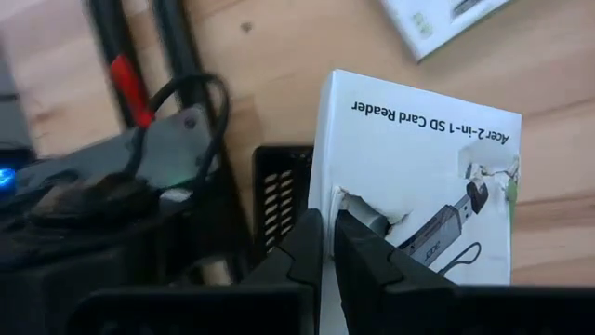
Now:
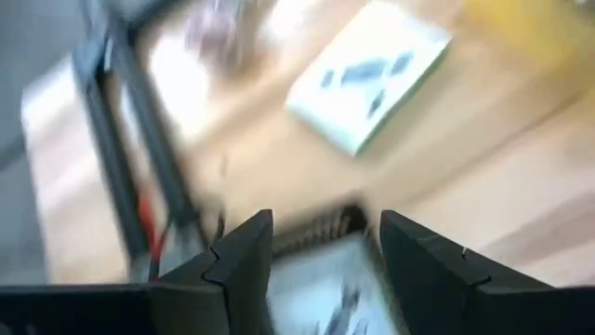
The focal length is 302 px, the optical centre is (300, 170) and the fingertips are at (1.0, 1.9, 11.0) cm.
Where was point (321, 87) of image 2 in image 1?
out of view
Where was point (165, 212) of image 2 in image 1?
[167, 71]
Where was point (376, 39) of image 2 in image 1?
out of view
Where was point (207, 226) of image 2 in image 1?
[213, 95]
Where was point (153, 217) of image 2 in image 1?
[148, 73]
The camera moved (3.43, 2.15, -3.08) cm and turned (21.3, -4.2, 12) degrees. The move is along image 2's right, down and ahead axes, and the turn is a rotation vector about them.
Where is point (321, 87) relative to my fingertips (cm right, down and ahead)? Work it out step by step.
In image 1: out of view, so can't triangulate
Depth ≈ 27.3 cm
Right of the camera = (x - centre x) * depth / focal length = (321 - 300) * 27.3 / 302 = 1.9 cm
Down from the camera = (y - centre y) * depth / focal length = (87 - 170) * 27.3 / 302 = -7.5 cm
From the fingertips = (right, down, depth) - fingertips = (1.9, -7.5, 27.3) - (1.0, 1.9, 11.0) = (0.9, -9.4, 16.3) cm
Between the fingers? no
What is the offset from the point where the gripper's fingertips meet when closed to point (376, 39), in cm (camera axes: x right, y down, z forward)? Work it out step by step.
In image 1: out of view, so can't triangulate
Depth ≈ 26.6 cm
Right of the camera = (x - centre x) * depth / focal length = (376 - 300) * 26.6 / 302 = 6.7 cm
Down from the camera = (y - centre y) * depth / focal length = (39 - 170) * 26.6 / 302 = -11.5 cm
From the fingertips = (right, down, depth) - fingertips = (6.7, -11.5, 26.6) - (1.0, 1.9, 11.0) = (5.7, -13.4, 15.6) cm
Between the fingers? no
